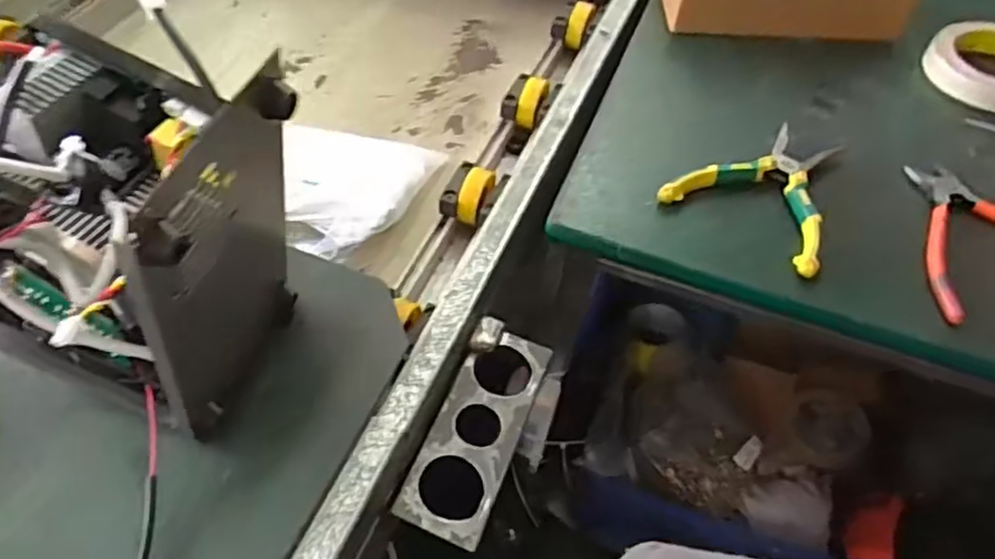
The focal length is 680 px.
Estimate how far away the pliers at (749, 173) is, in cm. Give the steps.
Edges: (659, 187), (819, 270)
Real span across the view ~ 13.4 cm
Span in pixels = sqrt((819 - 659)**2 + (270 - 187)**2) = 180 px
Distance from the camera = focal length * real span / span in pixels = 680 * 13.4 / 180 = 50.6 cm
